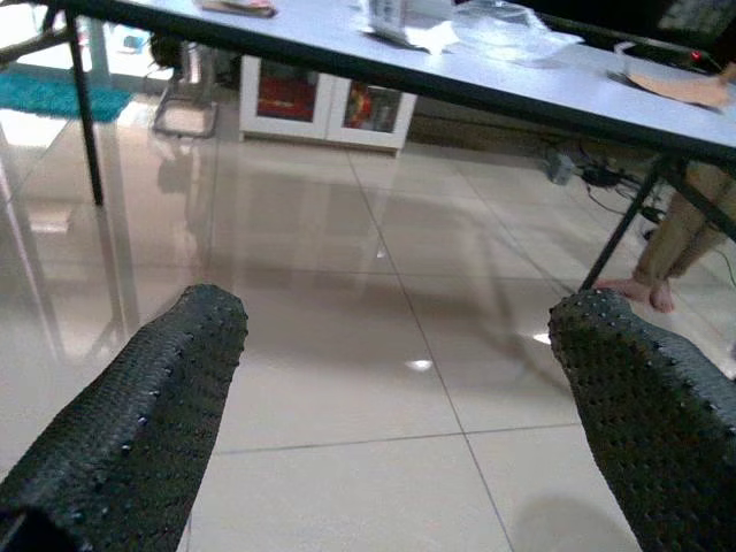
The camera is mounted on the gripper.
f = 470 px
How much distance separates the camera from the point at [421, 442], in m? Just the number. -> 0.94
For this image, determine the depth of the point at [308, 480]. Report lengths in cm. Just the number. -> 83
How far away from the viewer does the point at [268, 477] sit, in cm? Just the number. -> 82
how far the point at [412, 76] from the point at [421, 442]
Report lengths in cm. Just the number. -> 70
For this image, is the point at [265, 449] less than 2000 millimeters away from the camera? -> yes
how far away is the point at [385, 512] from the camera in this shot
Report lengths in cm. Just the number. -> 82
